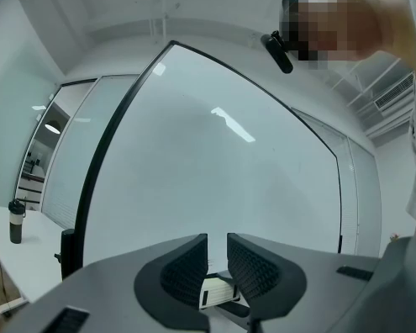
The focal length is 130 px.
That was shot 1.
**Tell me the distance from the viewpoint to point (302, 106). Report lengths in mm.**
about 1174 millimeters

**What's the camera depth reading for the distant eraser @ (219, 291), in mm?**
about 173 millimeters

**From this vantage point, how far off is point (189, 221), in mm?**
about 225 millimeters

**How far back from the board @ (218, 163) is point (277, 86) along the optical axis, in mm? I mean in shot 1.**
about 937 millimeters

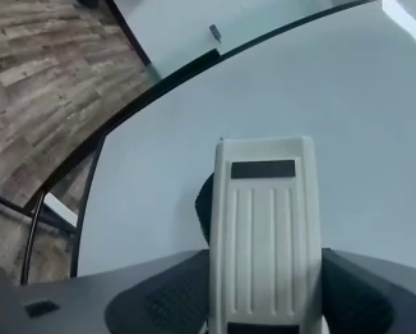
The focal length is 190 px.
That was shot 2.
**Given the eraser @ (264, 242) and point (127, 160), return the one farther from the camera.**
point (127, 160)

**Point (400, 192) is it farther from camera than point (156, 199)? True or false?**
false

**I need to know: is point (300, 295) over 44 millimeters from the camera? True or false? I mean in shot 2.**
true

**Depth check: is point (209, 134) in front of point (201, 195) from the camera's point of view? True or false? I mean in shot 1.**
false

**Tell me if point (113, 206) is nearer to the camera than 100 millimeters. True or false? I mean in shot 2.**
false

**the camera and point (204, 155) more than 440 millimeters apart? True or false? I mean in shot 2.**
false

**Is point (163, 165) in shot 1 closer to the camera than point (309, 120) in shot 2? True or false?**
false

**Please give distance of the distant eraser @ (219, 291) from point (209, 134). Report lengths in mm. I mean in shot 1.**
about 326 millimeters

